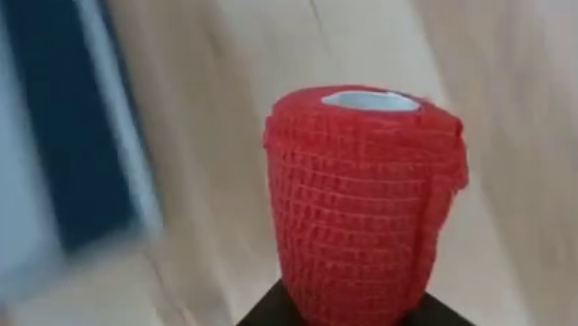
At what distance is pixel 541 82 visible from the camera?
0.636 feet

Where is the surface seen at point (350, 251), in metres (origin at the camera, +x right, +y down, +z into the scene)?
(0.010, 0.015, 0.076)

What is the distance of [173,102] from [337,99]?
0.173 m

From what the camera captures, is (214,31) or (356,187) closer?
(356,187)

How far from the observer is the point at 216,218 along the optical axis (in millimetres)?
227

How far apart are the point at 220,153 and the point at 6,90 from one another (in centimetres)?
13.4

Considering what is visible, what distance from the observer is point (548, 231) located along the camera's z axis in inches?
7.34

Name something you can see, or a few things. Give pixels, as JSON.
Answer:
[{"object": "red mesh-wrapped cylinder", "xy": [363, 214]}]

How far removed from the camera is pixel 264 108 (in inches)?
8.87

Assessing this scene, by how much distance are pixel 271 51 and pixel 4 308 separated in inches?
8.09

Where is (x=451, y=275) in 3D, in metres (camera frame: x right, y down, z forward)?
(0.071, 0.049, 0.195)

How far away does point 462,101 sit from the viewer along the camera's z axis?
20.1 centimetres

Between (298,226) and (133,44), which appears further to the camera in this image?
(133,44)

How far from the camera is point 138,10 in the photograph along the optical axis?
0.822 feet

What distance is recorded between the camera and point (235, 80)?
0.231 m

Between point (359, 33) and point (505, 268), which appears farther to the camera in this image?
point (359, 33)

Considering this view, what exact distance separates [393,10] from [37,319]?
24.5 cm

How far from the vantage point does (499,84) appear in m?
0.198
